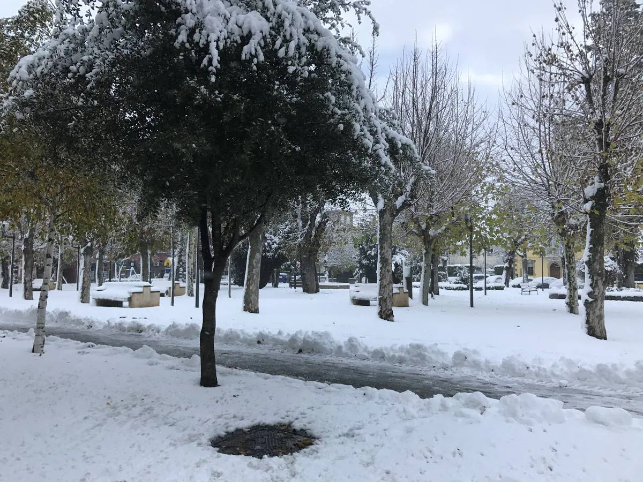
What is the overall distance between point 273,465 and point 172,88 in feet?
13.8

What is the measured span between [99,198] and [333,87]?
16.6 ft

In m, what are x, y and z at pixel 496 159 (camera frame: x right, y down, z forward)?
(7.13, -3.32, 18.20)

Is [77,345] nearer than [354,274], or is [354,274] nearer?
[77,345]

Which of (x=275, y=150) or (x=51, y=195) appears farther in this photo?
(x=51, y=195)

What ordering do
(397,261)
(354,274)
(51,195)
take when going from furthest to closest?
1. (354,274)
2. (397,261)
3. (51,195)

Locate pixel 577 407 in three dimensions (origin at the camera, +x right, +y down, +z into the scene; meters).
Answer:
(3.36, 2.19, 5.88)

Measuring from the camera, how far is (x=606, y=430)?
14.3 ft

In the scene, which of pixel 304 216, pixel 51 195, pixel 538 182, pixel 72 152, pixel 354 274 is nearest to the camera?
pixel 72 152

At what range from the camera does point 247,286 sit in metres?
15.4

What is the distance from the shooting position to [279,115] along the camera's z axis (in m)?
5.20

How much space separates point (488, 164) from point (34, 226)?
64.5ft

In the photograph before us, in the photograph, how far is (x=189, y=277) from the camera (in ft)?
80.5

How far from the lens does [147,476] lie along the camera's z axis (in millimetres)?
3512

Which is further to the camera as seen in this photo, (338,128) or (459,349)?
(459,349)

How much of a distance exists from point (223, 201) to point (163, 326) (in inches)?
328

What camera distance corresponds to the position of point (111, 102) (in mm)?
5539

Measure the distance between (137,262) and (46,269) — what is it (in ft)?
190

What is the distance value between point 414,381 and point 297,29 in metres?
5.43

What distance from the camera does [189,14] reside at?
15.6 ft

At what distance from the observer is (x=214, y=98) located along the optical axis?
4.91 metres

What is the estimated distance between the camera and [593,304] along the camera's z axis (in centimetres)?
1045

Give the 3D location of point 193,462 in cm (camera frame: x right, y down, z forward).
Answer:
(-108, 188, 378)
